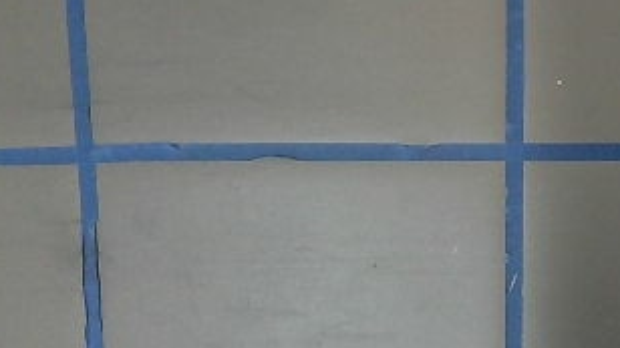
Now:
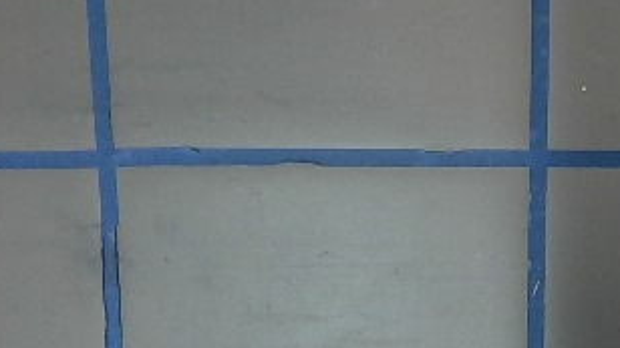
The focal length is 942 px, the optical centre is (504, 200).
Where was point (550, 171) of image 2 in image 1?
[526, 165]
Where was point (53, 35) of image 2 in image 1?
[32, 33]
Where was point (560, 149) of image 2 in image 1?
[536, 143]
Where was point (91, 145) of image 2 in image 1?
[71, 142]
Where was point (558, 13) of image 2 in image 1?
[533, 8]
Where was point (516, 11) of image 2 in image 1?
[491, 6]
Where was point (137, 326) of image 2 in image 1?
[117, 322]
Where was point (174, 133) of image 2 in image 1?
[152, 130]
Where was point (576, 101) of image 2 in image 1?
[552, 96]
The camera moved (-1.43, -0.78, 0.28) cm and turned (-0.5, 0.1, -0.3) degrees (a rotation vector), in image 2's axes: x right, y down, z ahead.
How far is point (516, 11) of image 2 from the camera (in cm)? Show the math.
In image 1: (491, 6)
Lens distortion: small
Without the rotation = (491, 6) rotated by (0.5, -0.1, 0.3) degrees = (490, -3)
Disparity in x = 490 - 516 = -26 px
Pixels from centre = 490 - 504 = -14 px
Depth = (focal length * move right - pixels from centre * move ahead) / disparity = (942 * (-1.43) - (-14) * 0.28) / (-26) = (-1347.06 - (-3.92)) / (-26) = -1343.14 / (-26) = 51.7 cm
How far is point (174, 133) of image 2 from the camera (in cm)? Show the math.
In image 1: (152, 130)
Lens distortion: small
Without the rotation = (152, 130) rotated by (0.5, -0.1, 0.3) degrees = (150, 120)
Disparity in x = 150 - 174 = -24 px
Pixels from centre = 150 - 504 = -354 px
Depth = (focal length * move right - pixels from centre * move ahead) / disparity = (942 * (-1.43) - (-354) * 0.28) / (-24) = (-1347.06 - (-99.12)) / (-24) = -1247.94 / (-24) = 52.0 cm
